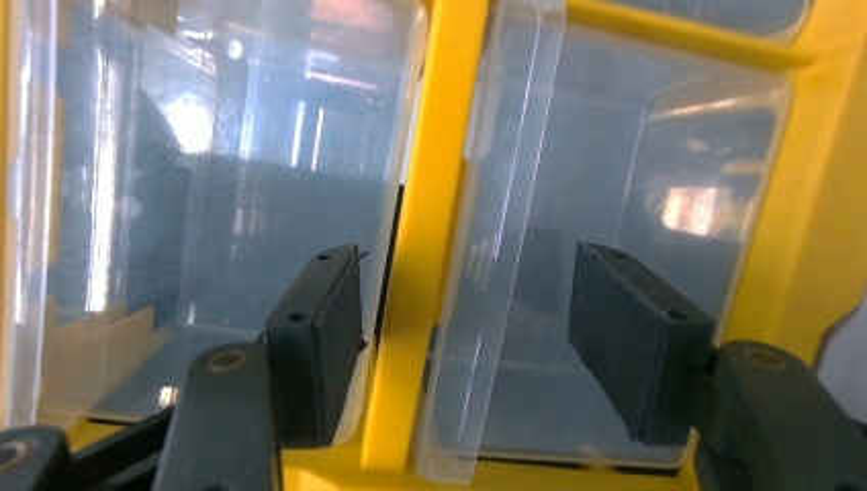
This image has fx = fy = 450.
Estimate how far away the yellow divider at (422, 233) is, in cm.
10.2
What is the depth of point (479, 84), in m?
0.102
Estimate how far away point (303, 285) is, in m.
0.087
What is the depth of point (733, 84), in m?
0.118
